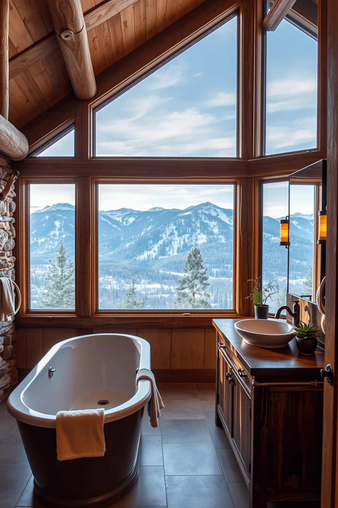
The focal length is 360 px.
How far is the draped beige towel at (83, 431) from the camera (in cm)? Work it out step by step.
Opposite edges: (79, 409), (79, 458)
True size ≈ 25.0 cm
Apparent size = 458 - 409 = 49 px
Distance from the camera = focal length · true size / apparent size = 360 · 25.0 / 49 = 183.7 cm
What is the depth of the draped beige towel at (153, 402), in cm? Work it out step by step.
Opposite edges: (139, 369), (158, 424)
True size ≈ 37.8 cm
Apparent size = √((158 - 139)² + (424 - 369)²) = 58 px
Distance from the camera = focal length · true size / apparent size = 360 · 37.8 / 58 = 234.6 cm
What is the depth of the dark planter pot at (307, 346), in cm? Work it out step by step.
Opposite edges: (296, 344), (317, 344)
True size ≈ 12.2 cm
Apparent size = 317 - 296 = 21 px
Distance from the camera = focal length · true size / apparent size = 360 · 12.2 / 21 = 209.1 cm
